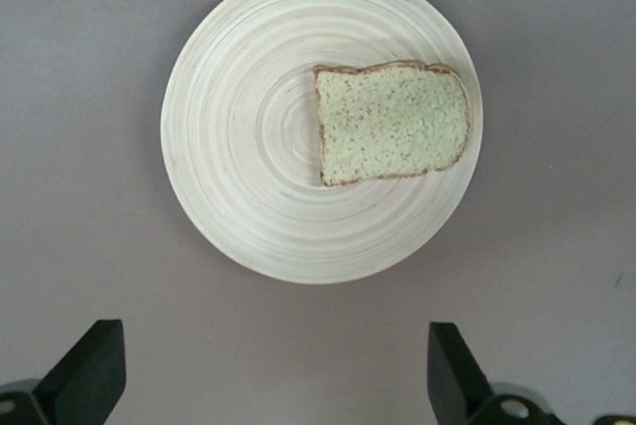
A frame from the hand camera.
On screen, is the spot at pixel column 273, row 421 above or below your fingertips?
below

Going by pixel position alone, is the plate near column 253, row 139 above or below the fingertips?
above

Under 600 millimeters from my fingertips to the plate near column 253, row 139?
yes

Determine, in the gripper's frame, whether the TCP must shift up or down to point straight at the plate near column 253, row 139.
up

